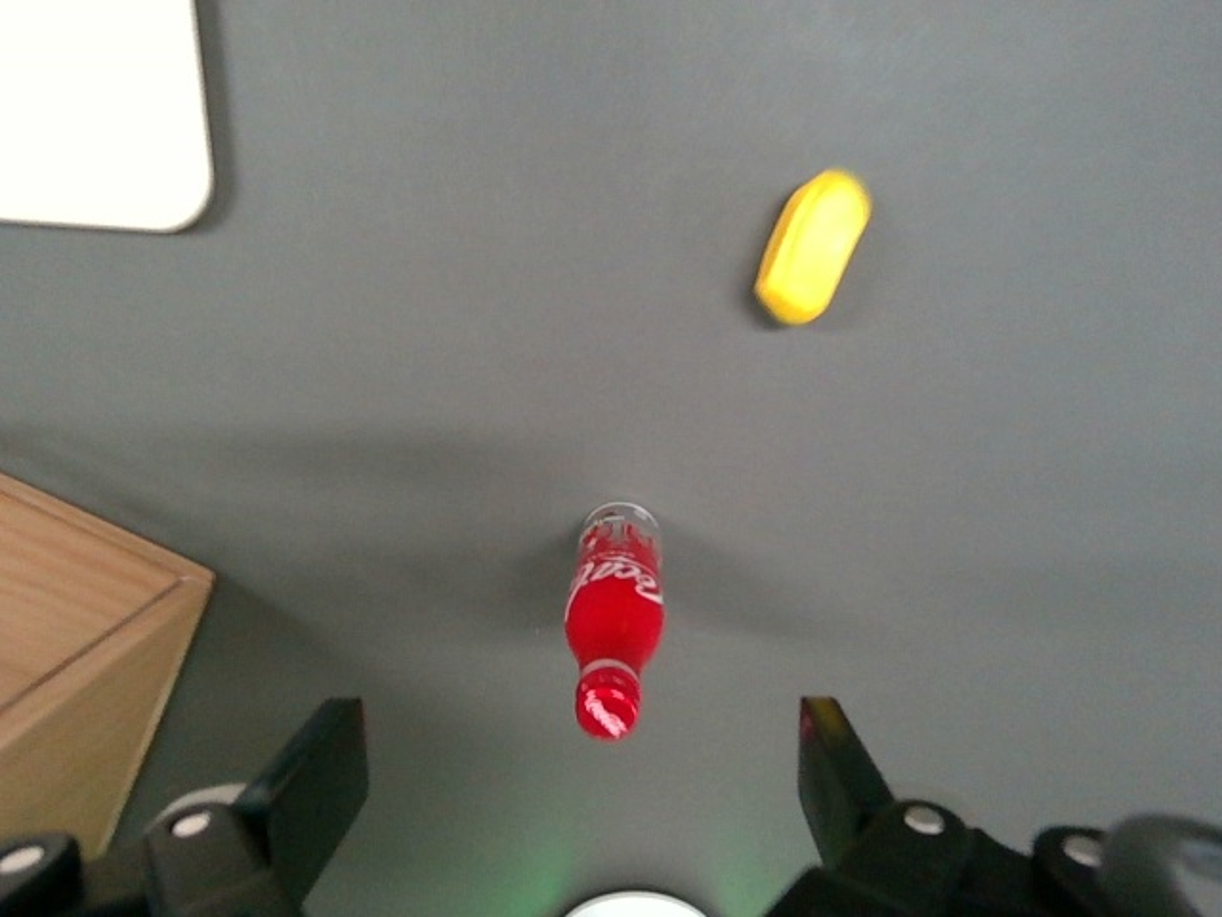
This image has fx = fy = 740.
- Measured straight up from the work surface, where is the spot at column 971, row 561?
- about 0 millimeters
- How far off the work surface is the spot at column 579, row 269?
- about 0 millimeters
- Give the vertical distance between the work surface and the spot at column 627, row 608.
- about 134 millimeters
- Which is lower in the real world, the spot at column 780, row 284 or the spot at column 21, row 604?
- the spot at column 780, row 284
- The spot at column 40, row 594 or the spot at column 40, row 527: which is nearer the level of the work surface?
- the spot at column 40, row 527
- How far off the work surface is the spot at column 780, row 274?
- about 36 millimeters
